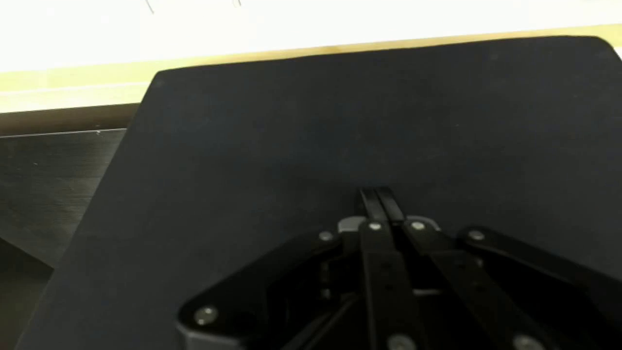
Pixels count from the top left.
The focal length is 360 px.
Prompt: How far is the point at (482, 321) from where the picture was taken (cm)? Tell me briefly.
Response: Maybe 7.7 centimeters.

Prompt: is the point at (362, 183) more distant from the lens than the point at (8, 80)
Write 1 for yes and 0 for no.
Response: 0

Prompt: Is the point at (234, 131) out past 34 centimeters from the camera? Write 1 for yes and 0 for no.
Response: 0

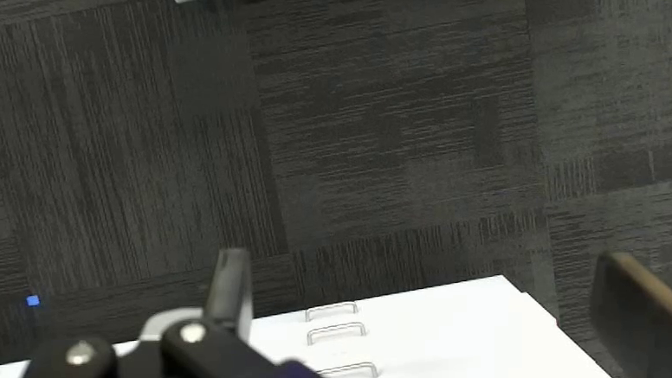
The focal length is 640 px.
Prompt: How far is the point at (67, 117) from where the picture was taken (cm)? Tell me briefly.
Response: Maybe 140.1 centimeters.

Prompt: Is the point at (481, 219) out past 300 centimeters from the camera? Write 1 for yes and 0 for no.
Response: 0

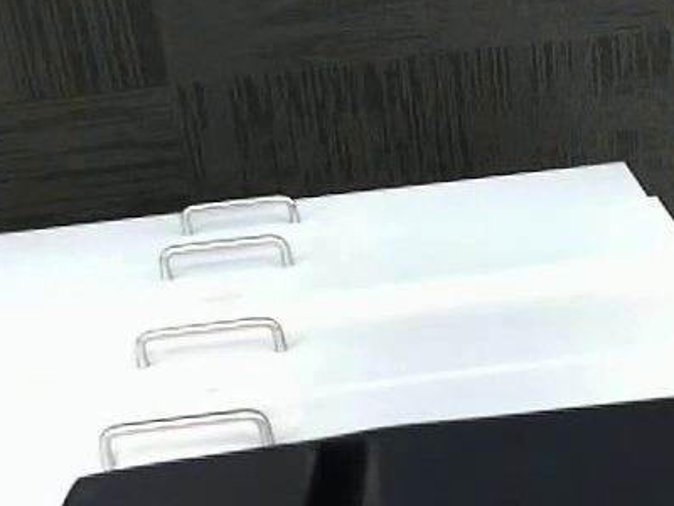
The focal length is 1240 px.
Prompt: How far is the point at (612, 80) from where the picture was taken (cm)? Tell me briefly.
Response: Maybe 135.1 centimeters.

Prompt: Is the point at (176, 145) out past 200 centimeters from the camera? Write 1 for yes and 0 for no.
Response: 0

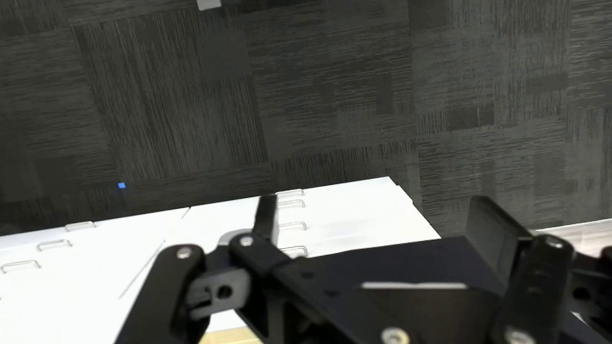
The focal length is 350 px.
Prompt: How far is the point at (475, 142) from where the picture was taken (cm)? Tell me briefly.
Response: Maybe 146.0 centimeters.

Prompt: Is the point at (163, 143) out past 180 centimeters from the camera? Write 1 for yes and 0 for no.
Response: 0

